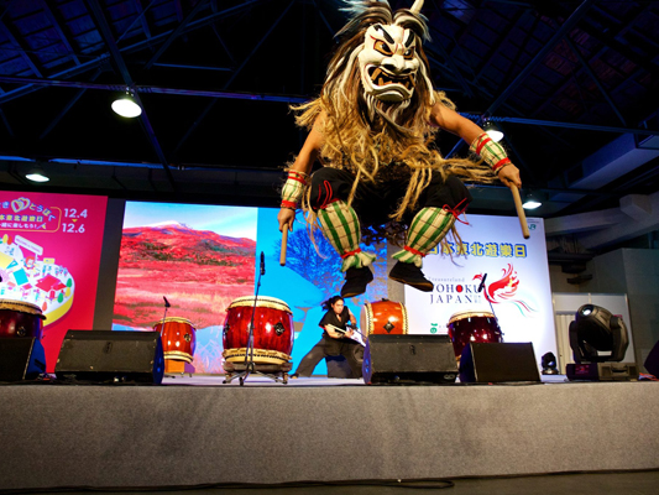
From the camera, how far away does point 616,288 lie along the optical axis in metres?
9.67

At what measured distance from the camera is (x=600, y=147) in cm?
798

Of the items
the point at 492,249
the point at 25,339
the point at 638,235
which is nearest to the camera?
the point at 25,339

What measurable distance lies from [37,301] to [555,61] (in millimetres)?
8257

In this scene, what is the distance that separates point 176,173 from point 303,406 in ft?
27.2

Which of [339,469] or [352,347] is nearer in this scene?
[339,469]

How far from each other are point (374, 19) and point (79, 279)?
660 cm

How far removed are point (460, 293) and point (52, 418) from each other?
6.75 meters

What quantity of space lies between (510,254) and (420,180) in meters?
6.59

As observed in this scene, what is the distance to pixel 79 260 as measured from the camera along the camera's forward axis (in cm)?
711

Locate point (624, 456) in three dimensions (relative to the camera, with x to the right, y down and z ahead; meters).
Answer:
(1.06, 0.75, 1.64)

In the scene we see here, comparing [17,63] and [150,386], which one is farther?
[17,63]

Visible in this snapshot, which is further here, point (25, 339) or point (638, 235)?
point (638, 235)

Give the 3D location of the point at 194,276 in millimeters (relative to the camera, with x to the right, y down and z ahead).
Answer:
(-2137, 462, 7379)

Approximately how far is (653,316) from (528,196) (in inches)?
165

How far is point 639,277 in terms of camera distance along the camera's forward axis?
31.1 feet

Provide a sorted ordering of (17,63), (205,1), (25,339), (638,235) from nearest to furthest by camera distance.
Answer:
1. (25,339)
2. (205,1)
3. (17,63)
4. (638,235)

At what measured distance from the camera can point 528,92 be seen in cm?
739

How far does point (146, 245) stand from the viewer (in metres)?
7.42

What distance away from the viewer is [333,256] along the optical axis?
7.66 m

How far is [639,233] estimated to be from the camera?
9041mm

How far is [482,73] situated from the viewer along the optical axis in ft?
23.8

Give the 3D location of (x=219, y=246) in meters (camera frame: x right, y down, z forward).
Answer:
(-1.78, -0.01, 7.51)
